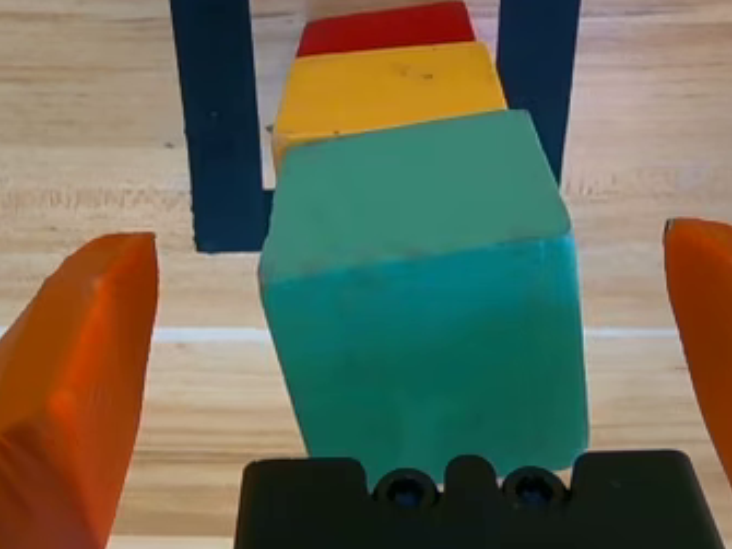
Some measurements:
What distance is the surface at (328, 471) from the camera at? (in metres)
0.082 metres
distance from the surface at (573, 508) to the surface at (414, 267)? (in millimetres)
40 millimetres
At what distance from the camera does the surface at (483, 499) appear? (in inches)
3.1 inches
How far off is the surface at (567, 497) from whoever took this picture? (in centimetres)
7.9 centimetres
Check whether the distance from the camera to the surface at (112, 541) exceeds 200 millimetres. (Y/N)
Y
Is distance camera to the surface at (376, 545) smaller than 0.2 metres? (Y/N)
Y
